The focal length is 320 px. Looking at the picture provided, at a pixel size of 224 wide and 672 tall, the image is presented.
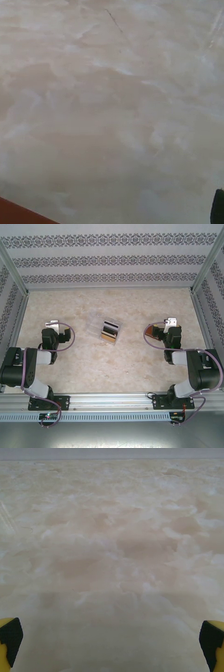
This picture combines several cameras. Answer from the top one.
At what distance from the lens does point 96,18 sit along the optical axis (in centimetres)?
30.4

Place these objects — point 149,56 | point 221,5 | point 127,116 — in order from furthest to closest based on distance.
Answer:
1. point 221,5
2. point 149,56
3. point 127,116

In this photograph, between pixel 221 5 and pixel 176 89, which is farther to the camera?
pixel 221 5

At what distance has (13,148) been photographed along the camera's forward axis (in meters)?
0.202

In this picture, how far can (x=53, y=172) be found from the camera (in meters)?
0.197

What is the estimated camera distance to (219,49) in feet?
0.991

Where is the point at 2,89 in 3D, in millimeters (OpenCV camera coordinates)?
(-81, -16, 230)

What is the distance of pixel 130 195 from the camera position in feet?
0.650

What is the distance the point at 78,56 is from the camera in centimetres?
26.7

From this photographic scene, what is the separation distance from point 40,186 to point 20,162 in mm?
21

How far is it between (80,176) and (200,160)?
7.9 cm

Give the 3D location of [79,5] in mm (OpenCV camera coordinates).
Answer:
(-32, -106, 315)

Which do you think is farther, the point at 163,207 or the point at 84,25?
the point at 84,25

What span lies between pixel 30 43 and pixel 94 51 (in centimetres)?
5.6

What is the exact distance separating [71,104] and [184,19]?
0.160 m

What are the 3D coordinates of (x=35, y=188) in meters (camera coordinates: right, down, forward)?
(-0.045, 0.045, 0.189)

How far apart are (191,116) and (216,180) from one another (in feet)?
0.160

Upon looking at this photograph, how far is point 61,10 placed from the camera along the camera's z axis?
304 mm

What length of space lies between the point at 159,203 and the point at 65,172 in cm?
5.7

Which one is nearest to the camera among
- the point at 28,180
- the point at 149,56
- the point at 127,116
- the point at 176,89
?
the point at 28,180

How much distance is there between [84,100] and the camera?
238mm

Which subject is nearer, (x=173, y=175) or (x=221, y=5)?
(x=173, y=175)

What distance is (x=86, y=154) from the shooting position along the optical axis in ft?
0.687
